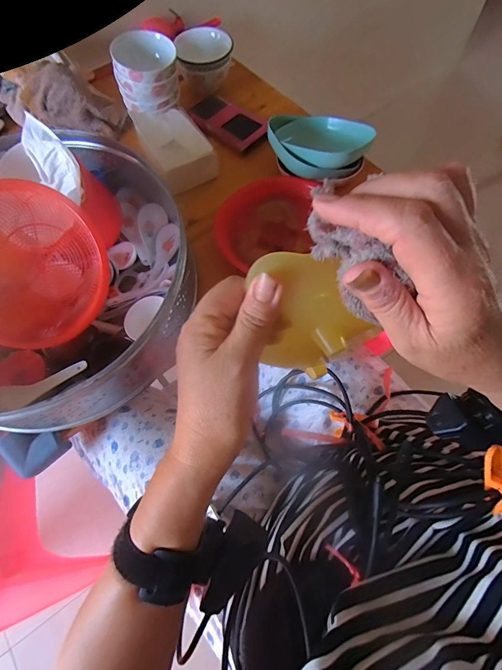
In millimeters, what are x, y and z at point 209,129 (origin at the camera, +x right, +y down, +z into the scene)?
(-74, -371, 653)

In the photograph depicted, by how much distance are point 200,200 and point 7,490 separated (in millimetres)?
540

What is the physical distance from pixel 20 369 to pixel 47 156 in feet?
0.88

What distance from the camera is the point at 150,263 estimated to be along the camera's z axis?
53.0 cm

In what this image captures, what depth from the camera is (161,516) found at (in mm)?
231

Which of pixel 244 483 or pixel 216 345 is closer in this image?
pixel 216 345

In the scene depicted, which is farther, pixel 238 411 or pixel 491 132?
pixel 491 132

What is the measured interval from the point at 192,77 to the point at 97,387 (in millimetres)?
615

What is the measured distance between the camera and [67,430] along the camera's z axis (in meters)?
0.46

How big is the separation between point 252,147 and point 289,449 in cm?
51.6

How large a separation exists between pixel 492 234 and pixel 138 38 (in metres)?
1.58

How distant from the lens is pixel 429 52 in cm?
151.1

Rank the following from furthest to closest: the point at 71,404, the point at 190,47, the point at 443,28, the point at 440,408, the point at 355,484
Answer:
the point at 443,28
the point at 190,47
the point at 71,404
the point at 355,484
the point at 440,408

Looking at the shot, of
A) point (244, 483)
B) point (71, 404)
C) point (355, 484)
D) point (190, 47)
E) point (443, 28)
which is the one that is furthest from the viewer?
point (443, 28)

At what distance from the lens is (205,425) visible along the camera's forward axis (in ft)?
0.73

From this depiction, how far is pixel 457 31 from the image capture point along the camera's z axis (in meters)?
1.45

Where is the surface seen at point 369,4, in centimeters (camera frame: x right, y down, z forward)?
(50.5, -141.1, 154.4)

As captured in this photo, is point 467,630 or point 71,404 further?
point 71,404

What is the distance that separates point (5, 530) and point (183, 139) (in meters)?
0.65

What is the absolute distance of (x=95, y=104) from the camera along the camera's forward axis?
2.173ft

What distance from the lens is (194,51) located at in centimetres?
69.5

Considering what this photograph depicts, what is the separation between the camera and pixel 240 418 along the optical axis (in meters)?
0.23

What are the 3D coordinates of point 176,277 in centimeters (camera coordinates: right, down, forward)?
(-8.6, -6.6, 41.6)
